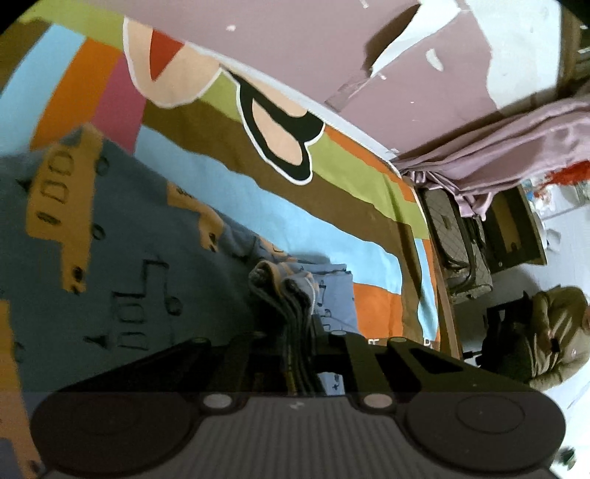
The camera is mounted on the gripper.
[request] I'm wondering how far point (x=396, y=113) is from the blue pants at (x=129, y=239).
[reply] Close to 53.3cm.
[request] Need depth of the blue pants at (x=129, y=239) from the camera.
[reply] About 13.4cm from the camera.
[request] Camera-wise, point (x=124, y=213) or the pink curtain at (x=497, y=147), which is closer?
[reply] Point (x=124, y=213) is nearer the lens.
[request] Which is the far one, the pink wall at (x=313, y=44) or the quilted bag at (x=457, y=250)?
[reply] The quilted bag is the farther one.
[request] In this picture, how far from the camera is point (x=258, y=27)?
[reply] I'd say 25.1cm.
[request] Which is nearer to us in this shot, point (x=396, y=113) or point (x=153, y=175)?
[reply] I'd say point (x=153, y=175).
